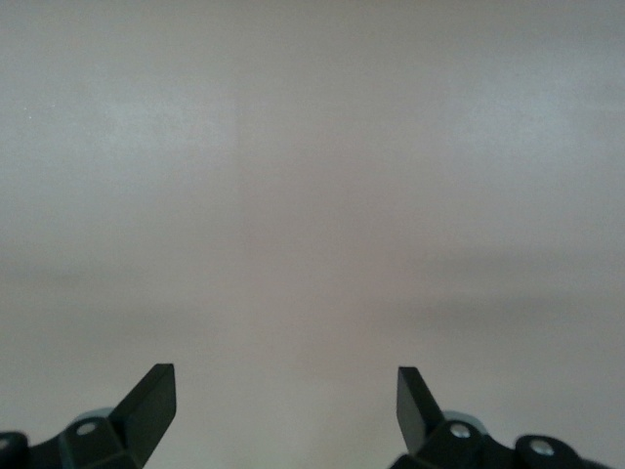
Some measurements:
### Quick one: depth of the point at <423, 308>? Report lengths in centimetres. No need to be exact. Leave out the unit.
56

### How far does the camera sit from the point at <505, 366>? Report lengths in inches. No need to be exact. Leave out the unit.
23

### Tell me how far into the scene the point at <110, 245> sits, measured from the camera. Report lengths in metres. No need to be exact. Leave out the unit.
0.56

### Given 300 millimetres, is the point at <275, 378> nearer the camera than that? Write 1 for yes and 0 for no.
0

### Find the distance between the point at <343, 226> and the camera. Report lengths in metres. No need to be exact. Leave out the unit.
0.55

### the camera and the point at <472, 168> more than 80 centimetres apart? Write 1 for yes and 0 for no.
0

